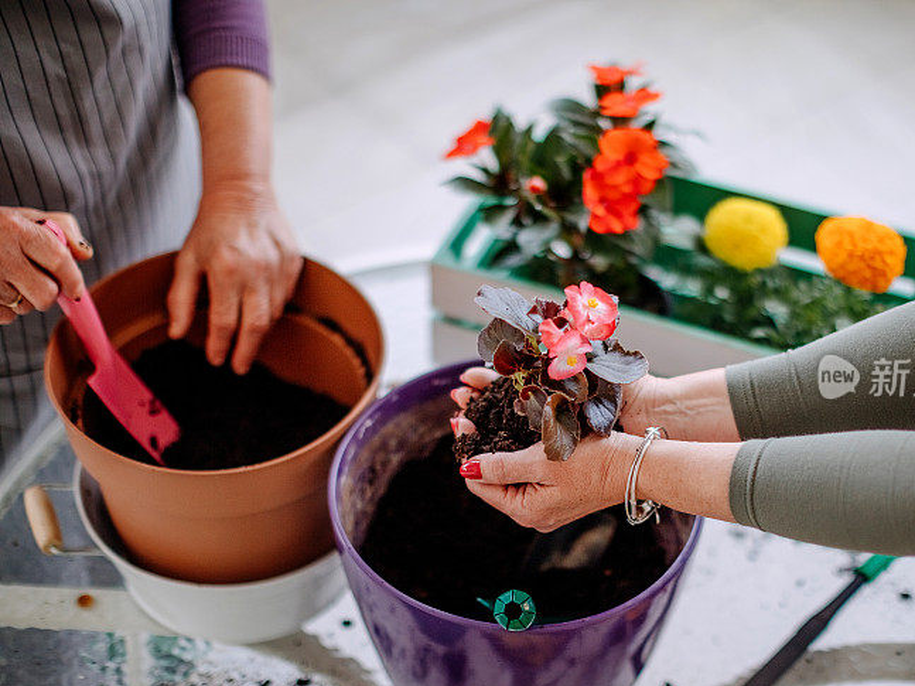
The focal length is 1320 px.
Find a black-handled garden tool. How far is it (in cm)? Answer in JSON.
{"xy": [774, 665], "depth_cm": 95.3}
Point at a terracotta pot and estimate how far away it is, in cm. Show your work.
Pixel: (231, 497)
Edge pixels: (157, 570), (310, 262)
Span in the image = sqrt((310 - 157)^2 + (570 - 262)^2) = 344 px
Physical span: about 25.2 cm
Depth = focal length * physical span / span in the image = 1320 * 25.2 / 344 = 96.7 cm
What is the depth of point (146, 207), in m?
1.118
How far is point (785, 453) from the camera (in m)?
0.801
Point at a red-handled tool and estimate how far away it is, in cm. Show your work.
Pixel: (119, 375)
Edge pixels: (43, 222), (161, 463)
Span in the image = sqrt((161 - 43)^2 + (463 - 222)^2) = 268 px
Physical span: about 19.8 cm
Depth = focal length * physical span / span in the image = 1320 * 19.8 / 268 = 97.5 cm
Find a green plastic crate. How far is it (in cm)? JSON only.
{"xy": [666, 270], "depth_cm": 126.5}
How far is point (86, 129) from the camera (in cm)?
100.5
